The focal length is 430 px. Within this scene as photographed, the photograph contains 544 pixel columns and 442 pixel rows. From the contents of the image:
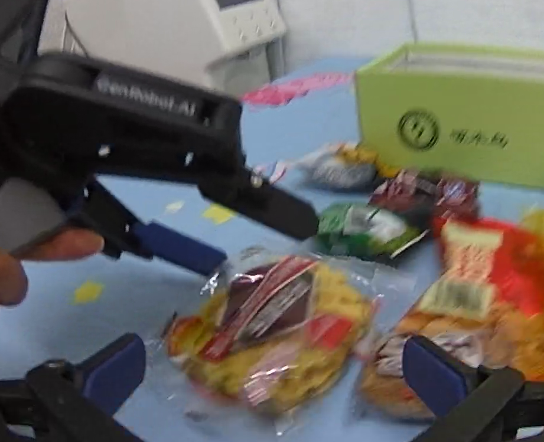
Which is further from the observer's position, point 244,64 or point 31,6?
point 244,64

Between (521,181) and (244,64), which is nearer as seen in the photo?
(521,181)

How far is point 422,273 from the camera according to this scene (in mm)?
257

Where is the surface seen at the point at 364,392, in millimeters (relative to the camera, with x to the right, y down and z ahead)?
(40, 74, 176)

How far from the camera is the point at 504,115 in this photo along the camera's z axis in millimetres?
303

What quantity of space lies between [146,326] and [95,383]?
0.549ft

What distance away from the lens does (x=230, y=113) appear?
14.1 cm

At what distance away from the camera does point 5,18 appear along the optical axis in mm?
145

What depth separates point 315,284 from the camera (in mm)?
220

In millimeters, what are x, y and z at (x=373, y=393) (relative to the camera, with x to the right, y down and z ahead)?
(43, 73, 173)

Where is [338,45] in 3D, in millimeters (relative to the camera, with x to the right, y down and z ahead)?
(143, -383, 901)

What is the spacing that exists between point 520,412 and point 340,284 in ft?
0.493

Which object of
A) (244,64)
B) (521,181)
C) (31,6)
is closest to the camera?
(31,6)

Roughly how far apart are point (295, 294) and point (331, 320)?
0.075 ft

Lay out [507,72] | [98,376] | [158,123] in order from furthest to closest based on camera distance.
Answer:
[507,72], [158,123], [98,376]

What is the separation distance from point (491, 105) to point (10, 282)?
33.3 cm

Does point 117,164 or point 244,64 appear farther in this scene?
point 244,64

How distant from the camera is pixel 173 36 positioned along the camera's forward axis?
800mm

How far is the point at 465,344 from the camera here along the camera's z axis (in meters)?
0.177

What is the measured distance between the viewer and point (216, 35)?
756 mm

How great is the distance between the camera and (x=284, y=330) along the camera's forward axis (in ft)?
0.660

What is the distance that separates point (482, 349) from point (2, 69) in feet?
0.764

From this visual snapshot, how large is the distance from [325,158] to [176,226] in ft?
0.440
